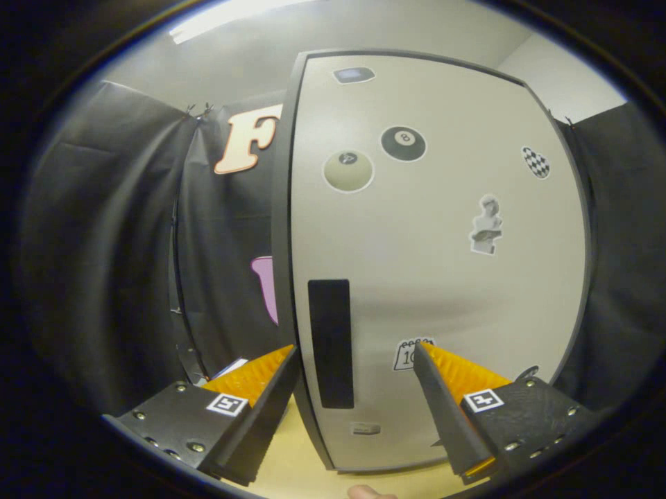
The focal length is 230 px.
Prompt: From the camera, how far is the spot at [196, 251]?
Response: approximately 0.590 metres

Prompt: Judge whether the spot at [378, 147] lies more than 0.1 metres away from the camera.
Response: yes

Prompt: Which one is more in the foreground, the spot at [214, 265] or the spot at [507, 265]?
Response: the spot at [507, 265]

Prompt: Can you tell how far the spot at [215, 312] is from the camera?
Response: approximately 0.576 metres

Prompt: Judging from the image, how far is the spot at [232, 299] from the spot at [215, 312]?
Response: approximately 0.084 metres

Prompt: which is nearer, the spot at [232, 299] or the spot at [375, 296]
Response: the spot at [375, 296]

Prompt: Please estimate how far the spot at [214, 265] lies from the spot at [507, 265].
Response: approximately 0.649 metres

